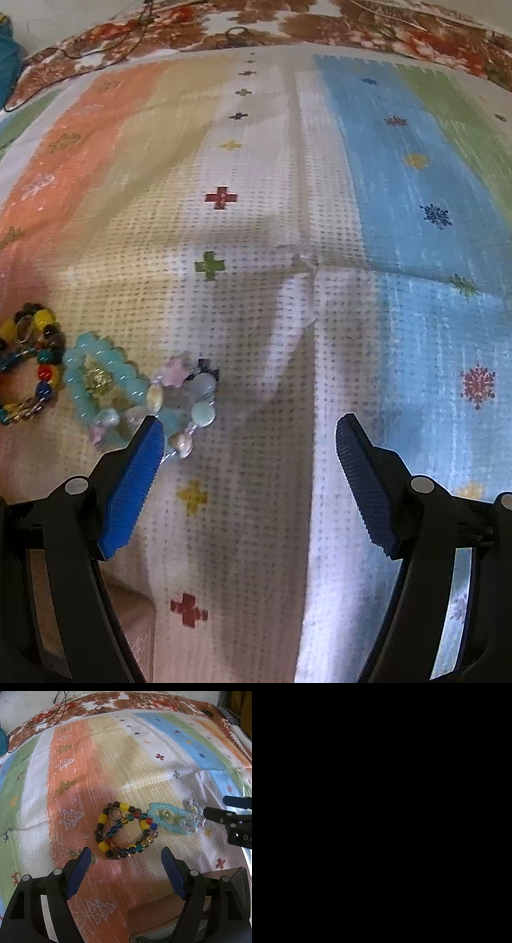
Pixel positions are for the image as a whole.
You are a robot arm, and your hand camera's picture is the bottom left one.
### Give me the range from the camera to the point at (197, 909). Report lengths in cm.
4.0 cm.

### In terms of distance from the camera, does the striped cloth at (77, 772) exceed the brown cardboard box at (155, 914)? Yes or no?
Yes.

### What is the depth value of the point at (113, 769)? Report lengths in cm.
19.9 cm.

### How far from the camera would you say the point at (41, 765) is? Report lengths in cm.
20.9 cm.

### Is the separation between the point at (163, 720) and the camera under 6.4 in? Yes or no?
No.

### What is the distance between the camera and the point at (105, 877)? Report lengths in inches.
5.2 in.

